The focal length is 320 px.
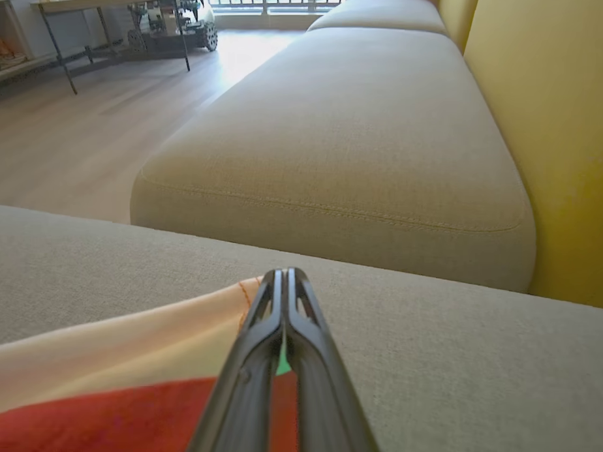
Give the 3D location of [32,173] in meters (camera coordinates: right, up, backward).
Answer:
(-1.009, 0.200, -1.147)

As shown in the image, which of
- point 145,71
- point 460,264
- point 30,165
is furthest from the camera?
point 145,71

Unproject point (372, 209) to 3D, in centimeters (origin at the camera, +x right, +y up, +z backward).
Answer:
(7.8, 1.8, -36.5)

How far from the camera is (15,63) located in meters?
1.914

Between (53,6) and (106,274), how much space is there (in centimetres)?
224.5

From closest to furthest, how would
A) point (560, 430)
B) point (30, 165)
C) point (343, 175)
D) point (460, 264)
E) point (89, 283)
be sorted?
point (560, 430) < point (89, 283) < point (460, 264) < point (343, 175) < point (30, 165)

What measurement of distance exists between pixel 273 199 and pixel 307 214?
4.5 centimetres

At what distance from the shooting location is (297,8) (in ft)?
11.096

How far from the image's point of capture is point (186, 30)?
2.570m

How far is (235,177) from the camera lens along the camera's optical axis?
1.354 feet

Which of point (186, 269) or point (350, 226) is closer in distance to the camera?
point (186, 269)

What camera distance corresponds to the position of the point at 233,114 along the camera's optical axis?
0.544 metres

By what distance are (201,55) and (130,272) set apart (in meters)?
2.772

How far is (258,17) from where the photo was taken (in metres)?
3.376

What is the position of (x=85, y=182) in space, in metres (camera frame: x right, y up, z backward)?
(-0.757, 0.153, -1.092)

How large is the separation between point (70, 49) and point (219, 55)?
1.052 metres

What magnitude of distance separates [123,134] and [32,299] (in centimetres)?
141.8

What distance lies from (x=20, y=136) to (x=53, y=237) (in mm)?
1639

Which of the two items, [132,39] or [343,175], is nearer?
[343,175]

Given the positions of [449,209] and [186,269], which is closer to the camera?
[186,269]

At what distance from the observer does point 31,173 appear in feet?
3.763

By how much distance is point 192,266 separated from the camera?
24.2 cm

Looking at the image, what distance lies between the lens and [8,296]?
21.3 centimetres
